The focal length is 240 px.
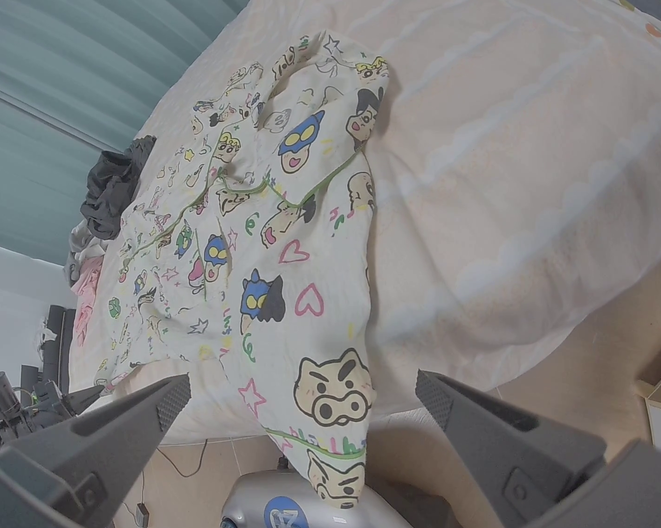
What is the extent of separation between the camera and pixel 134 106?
40.90 inches

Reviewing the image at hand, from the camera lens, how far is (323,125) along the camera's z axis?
173 mm

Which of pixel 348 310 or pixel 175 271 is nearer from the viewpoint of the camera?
pixel 348 310

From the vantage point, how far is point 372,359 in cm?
14.6

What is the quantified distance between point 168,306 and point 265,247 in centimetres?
17.5

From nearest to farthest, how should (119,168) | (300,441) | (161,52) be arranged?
(300,441) < (119,168) < (161,52)

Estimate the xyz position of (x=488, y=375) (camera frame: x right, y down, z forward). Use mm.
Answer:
(102, 70, 133)

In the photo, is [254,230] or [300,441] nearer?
[300,441]

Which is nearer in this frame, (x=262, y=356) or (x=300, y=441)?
(x=300, y=441)

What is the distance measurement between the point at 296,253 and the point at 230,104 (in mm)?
288

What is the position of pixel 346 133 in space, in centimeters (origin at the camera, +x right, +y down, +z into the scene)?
(1.4, -9.9, 17.1)

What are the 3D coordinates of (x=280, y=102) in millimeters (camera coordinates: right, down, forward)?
(-51, -182, 235)

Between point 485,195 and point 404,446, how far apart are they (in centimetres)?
56.2

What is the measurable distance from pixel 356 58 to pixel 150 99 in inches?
65.18

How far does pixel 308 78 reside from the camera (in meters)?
0.220

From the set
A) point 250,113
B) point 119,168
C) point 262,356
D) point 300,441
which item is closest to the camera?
point 300,441

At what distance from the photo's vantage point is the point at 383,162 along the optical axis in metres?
0.171

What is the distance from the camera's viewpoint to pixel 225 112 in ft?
1.029

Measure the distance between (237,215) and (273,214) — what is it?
0.053m

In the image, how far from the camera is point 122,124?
107.5 cm

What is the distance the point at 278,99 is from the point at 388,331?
0.265 m

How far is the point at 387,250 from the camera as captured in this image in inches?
6.02

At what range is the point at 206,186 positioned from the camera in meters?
0.258
